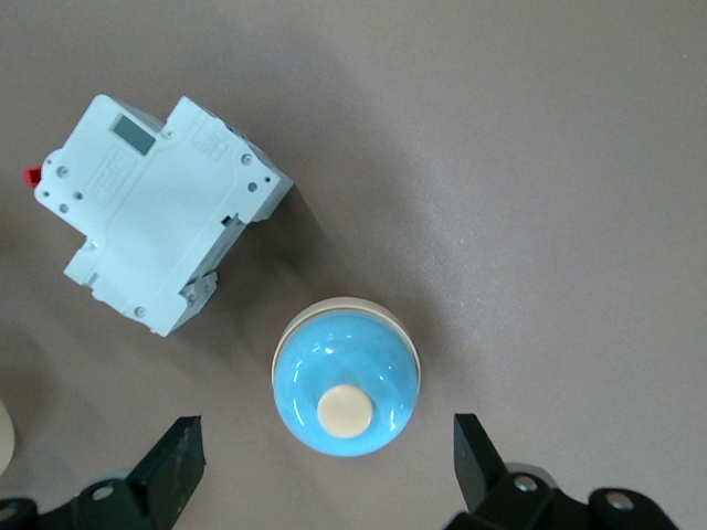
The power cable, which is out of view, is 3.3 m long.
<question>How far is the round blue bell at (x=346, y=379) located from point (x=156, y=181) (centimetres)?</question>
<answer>Roughly 9.6 cm</answer>
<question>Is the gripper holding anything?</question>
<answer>No, it isn't.</answer>
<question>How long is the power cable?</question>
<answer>3.3 m</answer>
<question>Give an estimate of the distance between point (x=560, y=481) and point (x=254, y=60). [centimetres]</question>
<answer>Roughly 23.4 cm</answer>
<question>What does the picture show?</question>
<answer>A pale, boxy device with a red tab and a shiny blue dome with a cream knob rest on a plain grey-brown surface, with black gripper fingers at the bottom edge.</answer>
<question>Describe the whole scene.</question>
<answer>The camera looks down at a plain grey-brown surface. A pale, stepped plastic device with a red tab lies at the upper left, and a glossy blue dome with a cream knob and rim sits near the lower middle. Two black gripper fingers reach in from the bottom, and part of a cream object shows at the left edge.</answer>
